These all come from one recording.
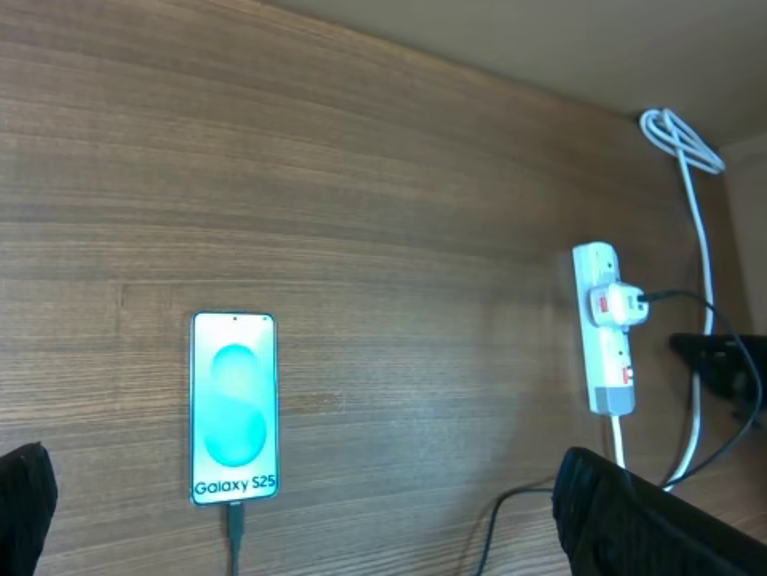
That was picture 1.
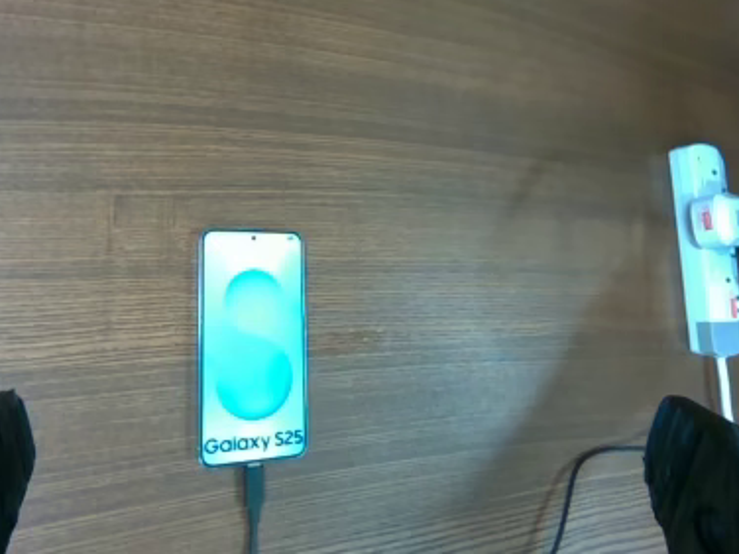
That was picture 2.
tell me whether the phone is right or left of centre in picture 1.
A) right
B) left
B)
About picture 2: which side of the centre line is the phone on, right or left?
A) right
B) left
B)
